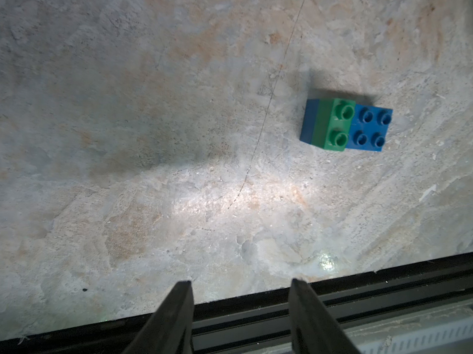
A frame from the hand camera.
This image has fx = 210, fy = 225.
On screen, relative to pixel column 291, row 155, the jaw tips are lower.
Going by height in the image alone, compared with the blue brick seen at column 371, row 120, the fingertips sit lower.
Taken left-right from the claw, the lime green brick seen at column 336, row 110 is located 2.5 in right.
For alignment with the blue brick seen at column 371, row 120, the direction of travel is right.
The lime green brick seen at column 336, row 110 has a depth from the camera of 5.3 in.
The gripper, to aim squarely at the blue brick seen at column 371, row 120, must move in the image up.
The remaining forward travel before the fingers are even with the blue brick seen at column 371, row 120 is 3.6 in.
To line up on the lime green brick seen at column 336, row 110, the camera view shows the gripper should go up.
